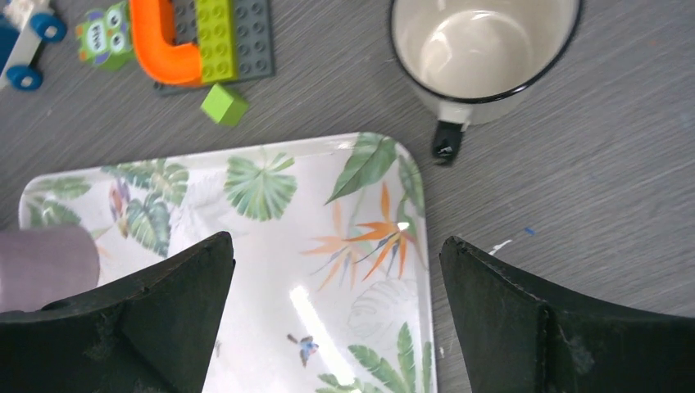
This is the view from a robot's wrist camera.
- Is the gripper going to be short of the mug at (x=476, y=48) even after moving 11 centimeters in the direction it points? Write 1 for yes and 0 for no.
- 1
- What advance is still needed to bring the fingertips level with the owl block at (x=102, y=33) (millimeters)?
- The owl block at (x=102, y=33): 265 millimeters.
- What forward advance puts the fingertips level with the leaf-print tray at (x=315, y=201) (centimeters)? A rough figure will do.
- Roughly 11 centimeters ahead of the tips.
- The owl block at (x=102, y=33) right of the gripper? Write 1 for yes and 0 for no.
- 0
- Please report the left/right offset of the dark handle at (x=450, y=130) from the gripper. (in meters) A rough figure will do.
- Roughly 0.06 meters to the right for the dark handle at (x=450, y=130).
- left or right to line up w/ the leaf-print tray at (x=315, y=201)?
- Left, as far as I can tell.
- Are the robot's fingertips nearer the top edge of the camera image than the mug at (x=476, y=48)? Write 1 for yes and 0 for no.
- 0.
